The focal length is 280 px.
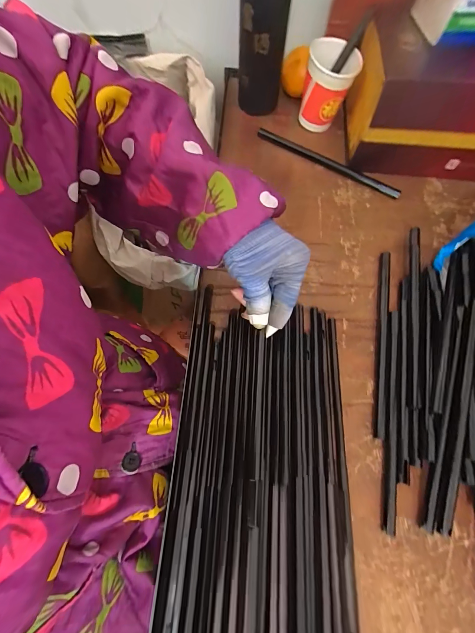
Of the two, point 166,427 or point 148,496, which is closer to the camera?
point 148,496

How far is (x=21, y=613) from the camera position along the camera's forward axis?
14.9 centimetres

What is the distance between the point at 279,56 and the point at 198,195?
38.3cm

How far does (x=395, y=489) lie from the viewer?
0.277 m

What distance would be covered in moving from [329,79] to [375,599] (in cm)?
58.0

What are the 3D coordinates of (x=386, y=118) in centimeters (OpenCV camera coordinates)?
(17.9, -23.5, 33.6)

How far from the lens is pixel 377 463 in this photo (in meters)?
0.288

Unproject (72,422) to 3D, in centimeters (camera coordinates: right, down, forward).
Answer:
(-10.9, 7.1, 18.7)

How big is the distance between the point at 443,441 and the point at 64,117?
0.447m

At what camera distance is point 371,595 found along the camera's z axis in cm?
24.8

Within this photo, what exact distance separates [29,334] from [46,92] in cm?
18.0

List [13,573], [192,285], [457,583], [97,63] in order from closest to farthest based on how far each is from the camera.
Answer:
[13,573]
[97,63]
[457,583]
[192,285]

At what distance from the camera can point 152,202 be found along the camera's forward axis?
0.828ft

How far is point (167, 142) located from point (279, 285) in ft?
0.488

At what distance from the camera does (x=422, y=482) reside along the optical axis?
27.6 centimetres

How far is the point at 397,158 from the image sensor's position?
40.9 centimetres

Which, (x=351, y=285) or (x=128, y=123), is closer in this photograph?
(x=128, y=123)

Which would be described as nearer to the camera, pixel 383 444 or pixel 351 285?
pixel 383 444

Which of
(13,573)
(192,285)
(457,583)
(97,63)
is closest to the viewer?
(13,573)

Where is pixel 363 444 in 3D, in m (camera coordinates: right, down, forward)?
(0.134, 0.136, 0.294)

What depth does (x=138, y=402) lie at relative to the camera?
0.325 m

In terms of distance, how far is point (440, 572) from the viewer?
10.05 inches

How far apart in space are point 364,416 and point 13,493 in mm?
300
